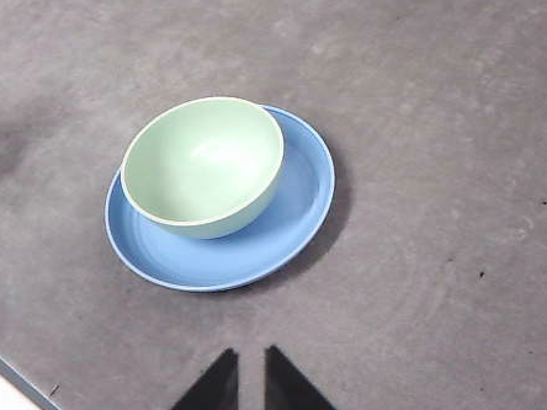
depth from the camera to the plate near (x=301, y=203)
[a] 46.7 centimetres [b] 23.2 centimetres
[a]
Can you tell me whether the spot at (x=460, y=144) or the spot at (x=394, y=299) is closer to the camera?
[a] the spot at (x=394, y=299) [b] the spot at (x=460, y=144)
[a]
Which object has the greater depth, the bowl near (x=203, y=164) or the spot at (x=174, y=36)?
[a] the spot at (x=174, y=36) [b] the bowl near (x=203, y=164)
[a]
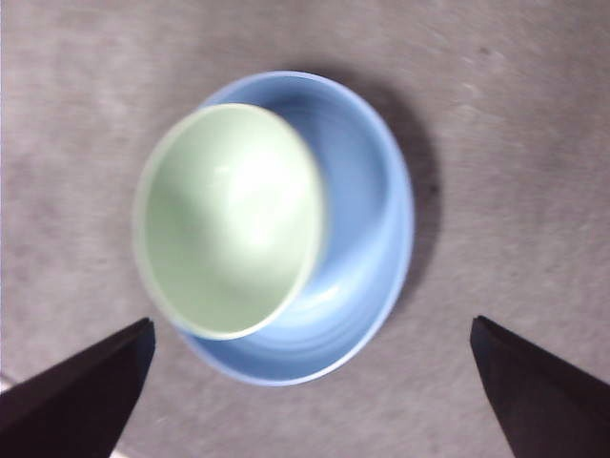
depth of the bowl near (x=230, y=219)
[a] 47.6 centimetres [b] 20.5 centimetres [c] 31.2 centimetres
[c]
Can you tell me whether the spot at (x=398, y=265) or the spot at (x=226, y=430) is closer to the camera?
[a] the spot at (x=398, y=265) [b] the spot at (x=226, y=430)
[a]
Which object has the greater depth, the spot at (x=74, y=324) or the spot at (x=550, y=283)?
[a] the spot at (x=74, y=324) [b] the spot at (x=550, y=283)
[a]
